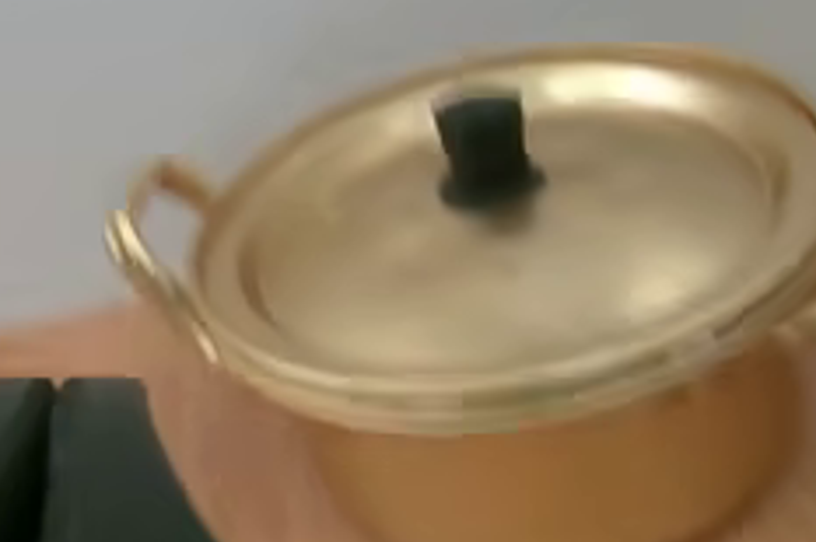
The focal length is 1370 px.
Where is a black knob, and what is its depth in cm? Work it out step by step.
Location: (481, 124)
Opposite edges: (475, 96), (497, 206)
Size in the image = sqrt((497 - 475)^2 + (206 - 96)^2) = 112 px
Actual size: about 2.9 cm
Depth = focal length * actual size / size in the image = 1370 * 2.9 / 112 = 35.5 cm
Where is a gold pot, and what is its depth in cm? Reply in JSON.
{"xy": [527, 274], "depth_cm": 31.8}
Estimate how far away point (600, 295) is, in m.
0.30
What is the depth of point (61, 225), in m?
0.52
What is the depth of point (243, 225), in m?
0.38
